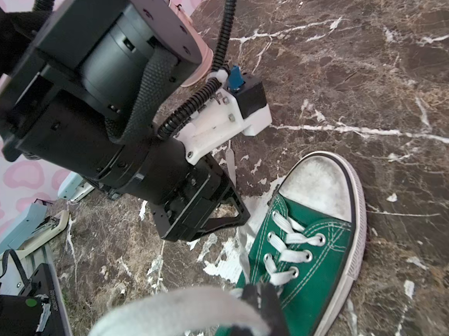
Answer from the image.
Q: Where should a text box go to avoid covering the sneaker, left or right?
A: left
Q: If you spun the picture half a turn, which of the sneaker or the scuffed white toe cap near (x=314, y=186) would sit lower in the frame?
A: the scuffed white toe cap
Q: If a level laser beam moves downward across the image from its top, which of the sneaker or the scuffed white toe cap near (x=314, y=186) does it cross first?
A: the scuffed white toe cap
